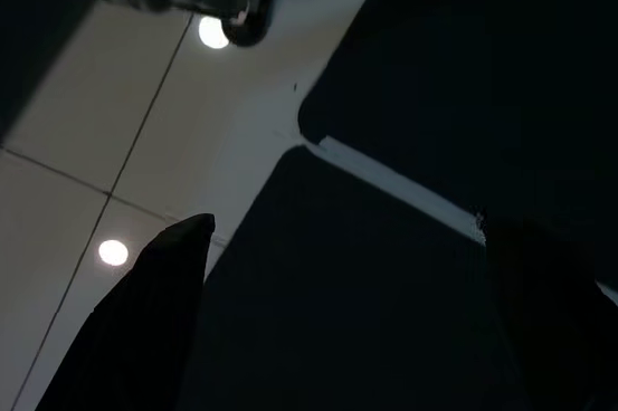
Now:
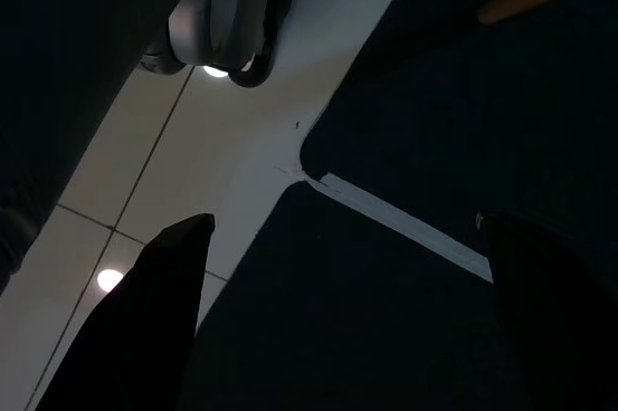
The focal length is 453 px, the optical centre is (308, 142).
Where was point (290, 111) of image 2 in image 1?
[287, 72]
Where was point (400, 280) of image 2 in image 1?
[400, 247]
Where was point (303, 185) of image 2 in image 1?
[301, 150]
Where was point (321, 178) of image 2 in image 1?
[319, 141]
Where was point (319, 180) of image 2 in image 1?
[317, 144]
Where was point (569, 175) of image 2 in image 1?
[573, 140]
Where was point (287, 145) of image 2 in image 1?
[285, 108]
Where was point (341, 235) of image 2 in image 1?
[340, 200]
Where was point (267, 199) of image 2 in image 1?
[265, 163]
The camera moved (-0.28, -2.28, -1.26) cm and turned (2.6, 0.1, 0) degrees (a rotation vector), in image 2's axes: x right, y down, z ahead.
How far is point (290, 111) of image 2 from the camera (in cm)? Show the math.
Same point in image 1: (287, 72)
Lens distortion: small
With the camera's turn undone = (287, 72) rotated by (-2.6, -0.1, 0) degrees = (286, 93)
Parallax in y = 93 - 111 = -18 px
Pixels from centre = 93 - 142 = -49 px
Depth = (focal length * move down - pixels from centre * move ahead) / parallax = (453 * (-2.28) - (-49) * (-1.26)) / (-18) = (-1032.84 - 61.74) / (-18) = -1094.58 / (-18) = 60.8 cm
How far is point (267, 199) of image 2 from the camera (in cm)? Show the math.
Same point in image 1: (265, 163)
Lens distortion: small
With the camera's turn undone = (265, 163) rotated by (-2.6, -0.1, 0) degrees = (264, 184)
Parallax in y = 184 - 199 = -15 px
Pixels from centre = 184 - 142 = 42 px
Depth = (focal length * move down - pixels from centre * move ahead) / parallax = (453 * (-2.28) - 42 * (-1.26)) / (-15) = (-1032.84 - (-52.92)) / (-15) = -979.92 / (-15) = 65.3 cm
